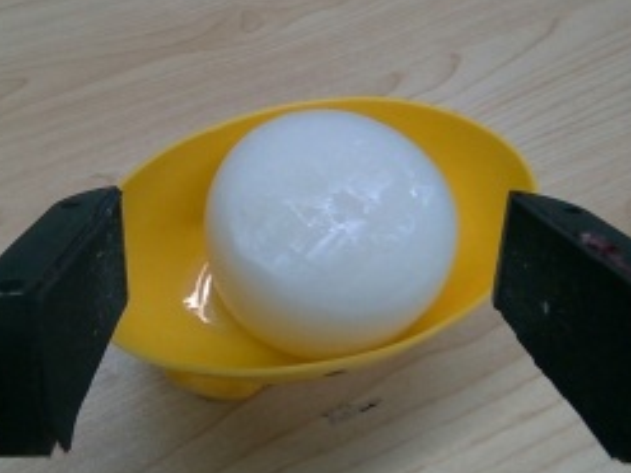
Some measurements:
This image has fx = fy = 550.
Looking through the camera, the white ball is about 13.3 cm away.
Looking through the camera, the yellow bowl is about 16.1 cm away.
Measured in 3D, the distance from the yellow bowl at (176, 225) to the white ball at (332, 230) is 5.0 cm.
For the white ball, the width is 6.2 cm.
